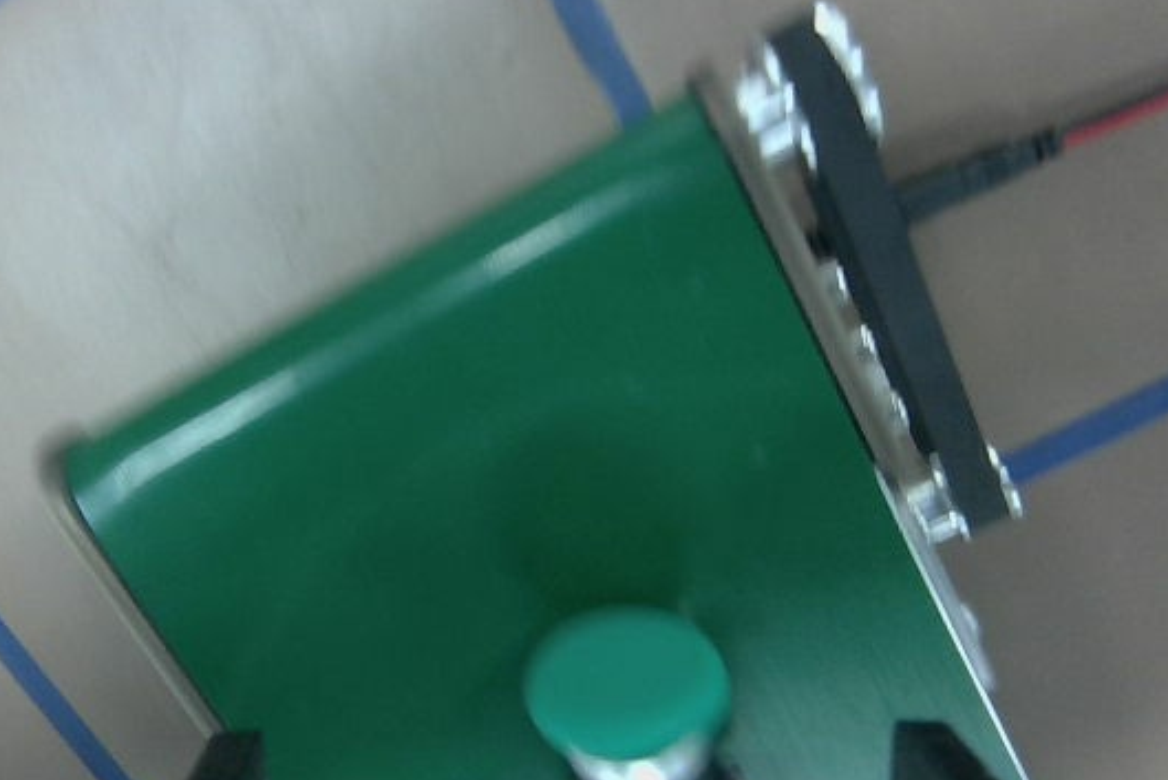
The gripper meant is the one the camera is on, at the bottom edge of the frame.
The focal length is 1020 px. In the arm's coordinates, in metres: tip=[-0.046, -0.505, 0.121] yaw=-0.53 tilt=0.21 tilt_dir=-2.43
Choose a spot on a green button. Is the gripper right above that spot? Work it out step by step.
Green button: at (628, 681)
Going straight down, the gripper lands at: (566, 569)
Offset right in the picture ≈ 0.014 m
Offset up in the picture ≈ -0.021 m
Picture right, in the arm's axes = (cos(yaw), sin(yaw)) = (cos(-0.53), sin(-0.53)) = (0.863, -0.506)
Picture up, in the arm's axes = (-sin(yaw), cos(yaw)) = (0.506, 0.863)
Move = offset right × picture right + offset up × picture up = 0.014 × (0.863, -0.506) + (-0.021) × (0.506, 0.863) = (0.001, -0.025) m
New position = tip + move = (-0.046, -0.505) + (0.001, -0.025) = (-0.045, -0.530) m
Distance to move = √(0.001² + (-0.025)²) = 0.025 m
Lined up (within 0.02 m)? 0.025 ≥ 0.02, so no
